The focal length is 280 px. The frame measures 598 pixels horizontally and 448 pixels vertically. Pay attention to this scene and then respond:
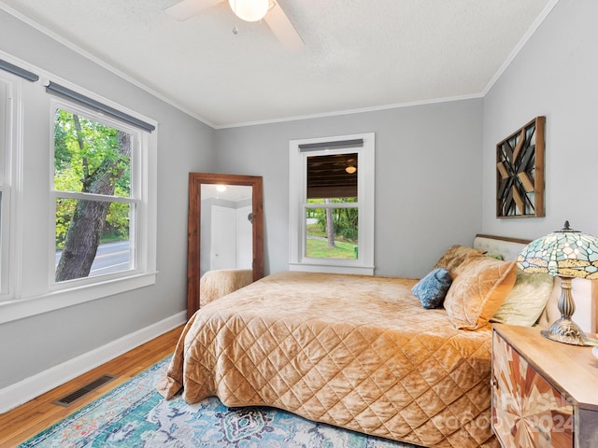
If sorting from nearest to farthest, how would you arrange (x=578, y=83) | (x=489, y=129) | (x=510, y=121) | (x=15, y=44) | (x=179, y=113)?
(x=578, y=83) → (x=15, y=44) → (x=510, y=121) → (x=489, y=129) → (x=179, y=113)

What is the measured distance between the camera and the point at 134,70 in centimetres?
247

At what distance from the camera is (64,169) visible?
218cm

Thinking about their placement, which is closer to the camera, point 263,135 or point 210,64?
point 210,64

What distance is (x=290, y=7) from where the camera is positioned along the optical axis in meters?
1.72

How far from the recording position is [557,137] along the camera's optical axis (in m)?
1.62

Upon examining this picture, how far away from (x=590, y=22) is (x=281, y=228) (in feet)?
9.84

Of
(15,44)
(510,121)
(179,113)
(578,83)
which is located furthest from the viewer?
(179,113)

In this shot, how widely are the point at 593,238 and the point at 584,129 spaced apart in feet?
2.19

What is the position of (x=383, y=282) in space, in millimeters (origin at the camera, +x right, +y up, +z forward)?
(859, -593, 2855)

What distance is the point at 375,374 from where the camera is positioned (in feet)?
5.08

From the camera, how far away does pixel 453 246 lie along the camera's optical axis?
2777 mm

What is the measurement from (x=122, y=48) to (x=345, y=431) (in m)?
3.08

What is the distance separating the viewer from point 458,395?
1.44m

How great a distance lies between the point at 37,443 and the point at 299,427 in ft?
4.68

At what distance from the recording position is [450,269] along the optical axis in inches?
91.5

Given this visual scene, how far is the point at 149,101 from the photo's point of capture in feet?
9.32

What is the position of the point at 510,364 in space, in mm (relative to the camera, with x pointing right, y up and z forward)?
(851, -565, 1130)

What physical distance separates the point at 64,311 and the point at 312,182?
2.72 meters

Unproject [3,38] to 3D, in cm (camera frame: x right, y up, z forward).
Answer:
(-185, 116, 175)

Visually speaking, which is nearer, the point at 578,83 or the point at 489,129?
the point at 578,83

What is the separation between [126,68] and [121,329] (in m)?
2.33
